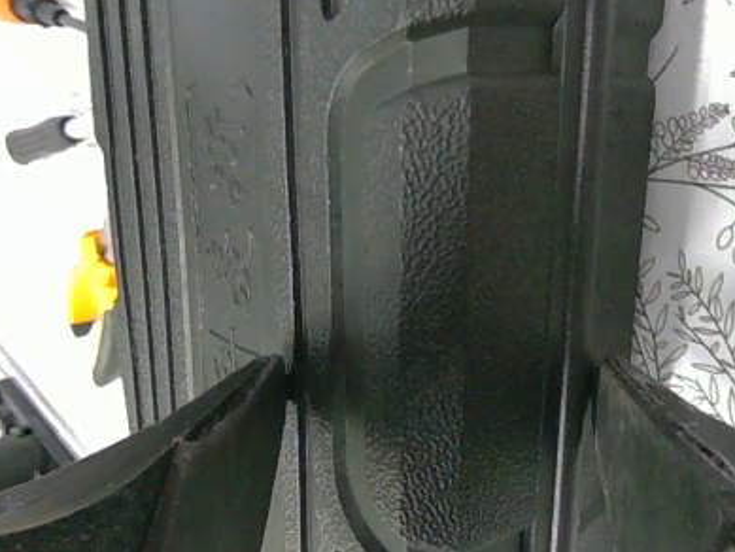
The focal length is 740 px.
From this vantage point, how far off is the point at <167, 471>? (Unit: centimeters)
9.1 centimeters.

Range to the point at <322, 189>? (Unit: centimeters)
13.4 centimeters.

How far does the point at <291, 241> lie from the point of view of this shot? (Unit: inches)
5.7 inches.

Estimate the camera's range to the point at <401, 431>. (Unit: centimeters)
12.8 centimeters.

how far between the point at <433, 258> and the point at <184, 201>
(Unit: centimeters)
8.3 centimeters.

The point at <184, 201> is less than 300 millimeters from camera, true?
Yes.

